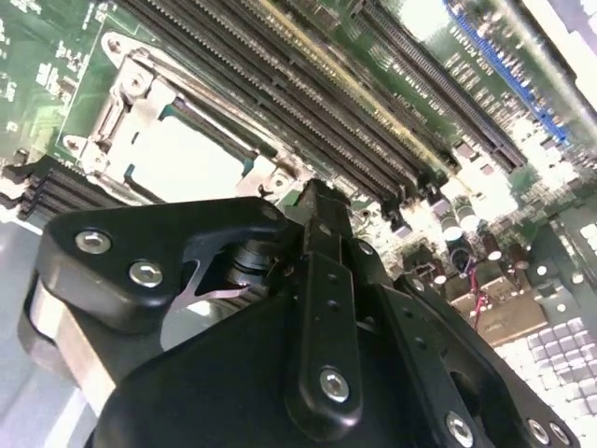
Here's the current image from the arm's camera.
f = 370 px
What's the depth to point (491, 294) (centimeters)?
The camera is 18.6 centimeters from point (491, 294).

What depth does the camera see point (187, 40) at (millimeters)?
Point (187, 40) sits about 131 millimeters away.

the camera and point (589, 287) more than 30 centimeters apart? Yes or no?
No

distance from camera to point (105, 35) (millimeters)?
That's 133 millimeters.

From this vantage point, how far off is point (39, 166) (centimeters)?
I'd say 17.0 centimeters.

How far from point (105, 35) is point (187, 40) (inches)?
Just about 1.2 inches.

